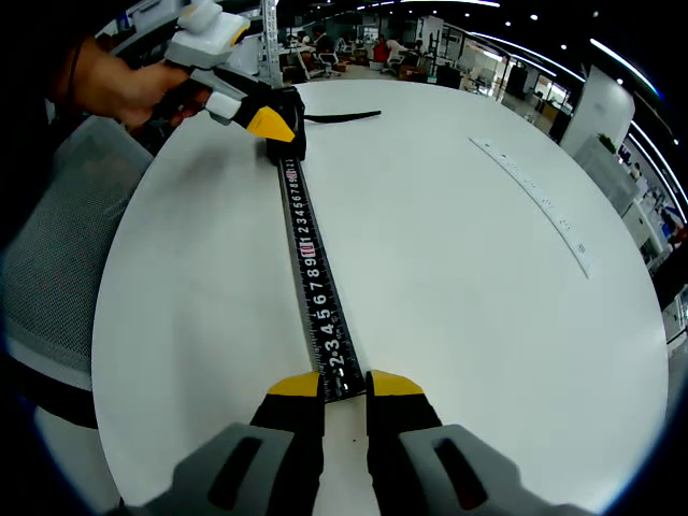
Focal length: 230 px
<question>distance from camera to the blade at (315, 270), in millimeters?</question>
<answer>151 millimeters from the camera.</answer>
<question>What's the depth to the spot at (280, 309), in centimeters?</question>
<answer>14.7 centimeters.</answer>
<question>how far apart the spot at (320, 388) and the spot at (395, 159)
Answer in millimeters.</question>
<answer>Approximately 250 millimeters.</answer>
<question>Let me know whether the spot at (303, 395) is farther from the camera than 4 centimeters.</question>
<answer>Yes.</answer>
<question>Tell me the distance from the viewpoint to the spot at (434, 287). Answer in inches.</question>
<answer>Approximately 6.2 inches.</answer>
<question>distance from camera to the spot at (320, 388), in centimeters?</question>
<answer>I'd say 8.8 centimeters.</answer>
